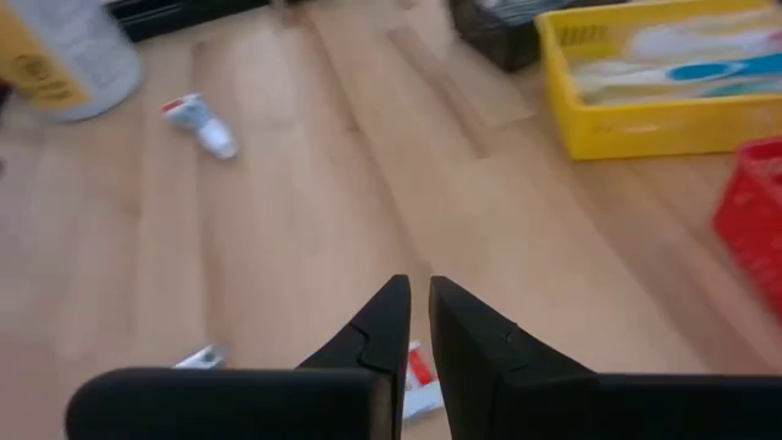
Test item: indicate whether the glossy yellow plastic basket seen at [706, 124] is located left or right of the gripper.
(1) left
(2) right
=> 2
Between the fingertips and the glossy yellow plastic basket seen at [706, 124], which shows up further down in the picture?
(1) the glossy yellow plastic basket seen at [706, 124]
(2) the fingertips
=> 2
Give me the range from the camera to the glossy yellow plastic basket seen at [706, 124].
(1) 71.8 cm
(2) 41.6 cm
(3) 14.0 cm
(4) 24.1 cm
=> 4
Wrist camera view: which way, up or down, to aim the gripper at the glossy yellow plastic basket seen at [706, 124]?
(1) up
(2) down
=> 1
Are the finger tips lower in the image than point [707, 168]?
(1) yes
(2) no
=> 1
